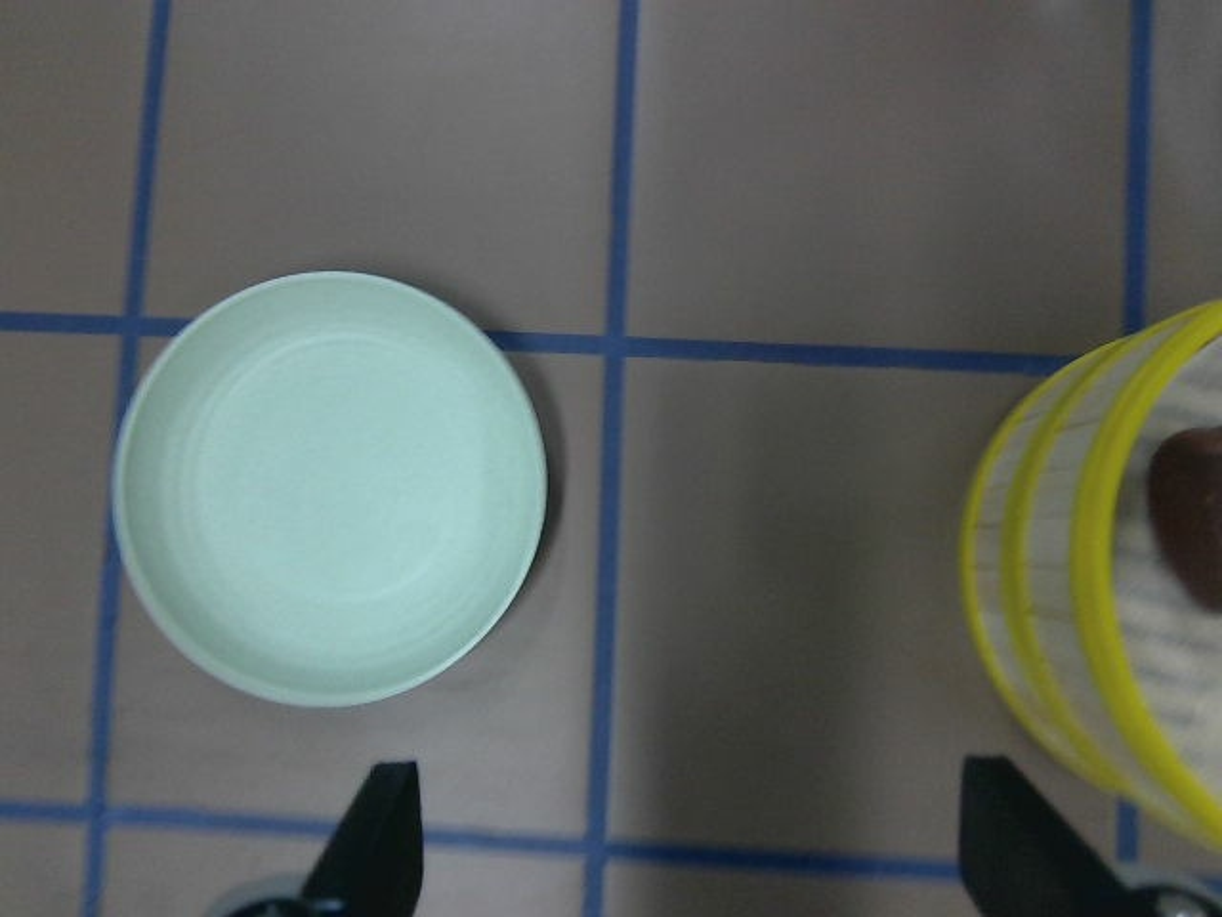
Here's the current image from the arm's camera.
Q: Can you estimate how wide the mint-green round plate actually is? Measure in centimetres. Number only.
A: 20.3
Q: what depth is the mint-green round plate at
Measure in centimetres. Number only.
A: 42.9
